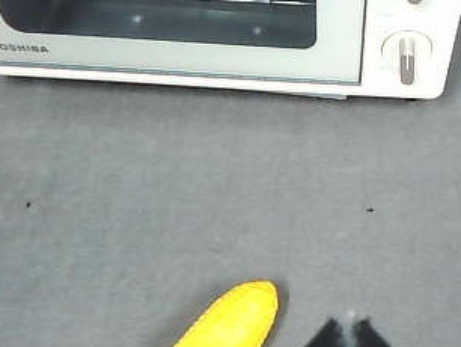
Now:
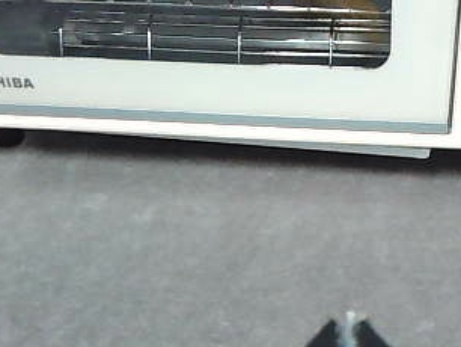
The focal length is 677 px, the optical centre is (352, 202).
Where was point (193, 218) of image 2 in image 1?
[182, 149]
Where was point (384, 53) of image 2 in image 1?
[312, 39]
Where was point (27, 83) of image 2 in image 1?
[43, 49]
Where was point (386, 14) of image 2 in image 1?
[313, 18]
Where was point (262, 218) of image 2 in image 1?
[230, 147]
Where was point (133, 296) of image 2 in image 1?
[155, 218]
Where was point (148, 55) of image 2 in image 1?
[136, 34]
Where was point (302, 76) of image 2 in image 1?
[252, 51]
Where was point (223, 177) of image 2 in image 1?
[197, 107]
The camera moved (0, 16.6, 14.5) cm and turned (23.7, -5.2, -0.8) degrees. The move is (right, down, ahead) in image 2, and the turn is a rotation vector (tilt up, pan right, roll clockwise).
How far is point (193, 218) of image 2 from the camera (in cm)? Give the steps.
Match in image 1: (182, 149)
Lens distortion: small
Corrected for the turn = (182, 149) rotated by (-23.7, 5.2, 0.8) degrees = (238, 434)
Disparity in y = 434 − 218 = 216 px
Pixels from centre = 434 − 202 = 232 px
Depth = (focal length × move down − pixels from centre × move ahead) / disparity = (677 × 16.6 − 232 × 14.5) / 216 = (11238.2 − 3364) / 216 = 7874.2 / 216 = 36.5 cm
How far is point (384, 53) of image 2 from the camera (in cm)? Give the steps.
Match in image 1: (312, 39)
Lens distortion: small
Corrected for the turn = (312, 39) rotated by (-23.7, 5.2, 0.8) degrees = (375, 323)
Disparity in y = 323 − 53 = 270 px
Pixels from centre = 323 − 202 = 121 px
Depth = (focal length × move down − pixels from centre × move ahead) / disparity = (677 × 16.6 − 121 × 14.5) / 270 = (11238.2 − 1754.5) / 270 = 9483.7 / 270 = 35.1 cm
